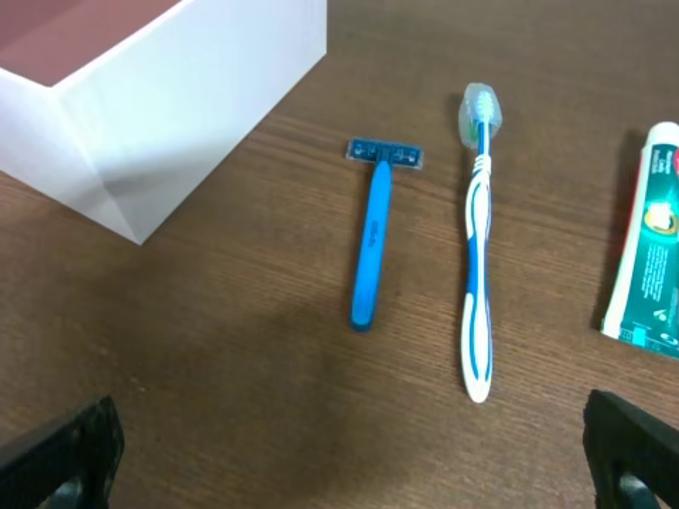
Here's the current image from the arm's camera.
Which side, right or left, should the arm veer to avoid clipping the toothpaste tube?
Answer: Left.
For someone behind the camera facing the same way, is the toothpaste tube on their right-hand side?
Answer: Yes.
